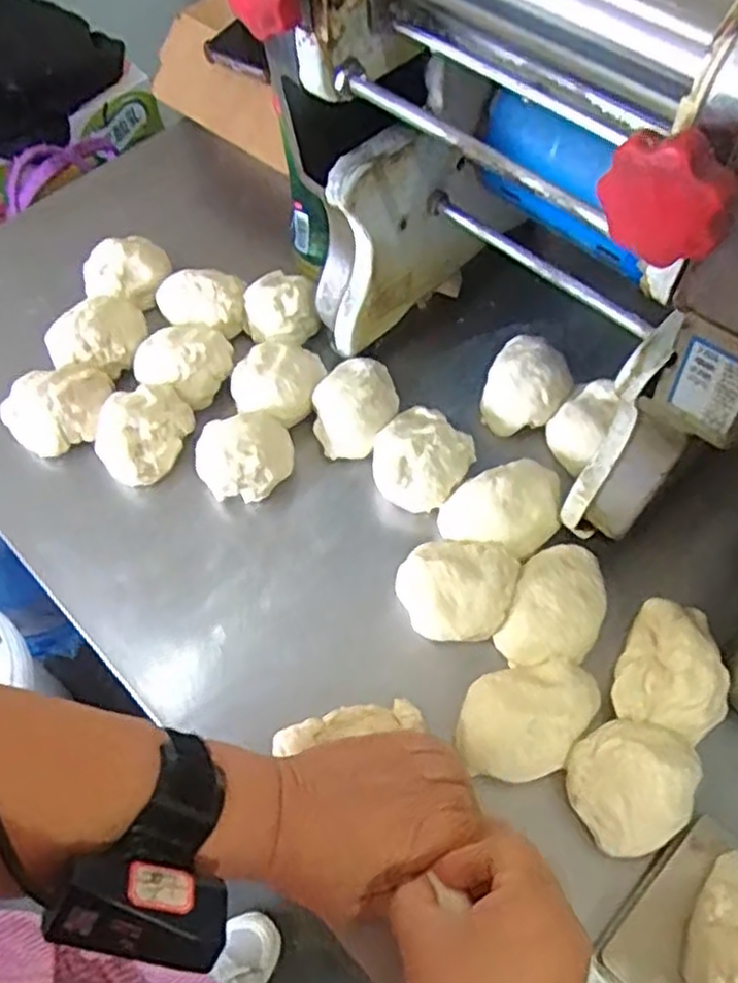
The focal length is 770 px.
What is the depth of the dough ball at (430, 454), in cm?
55.8
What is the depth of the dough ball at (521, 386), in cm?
57.9
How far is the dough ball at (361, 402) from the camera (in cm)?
58.0
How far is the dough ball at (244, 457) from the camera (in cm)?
55.8
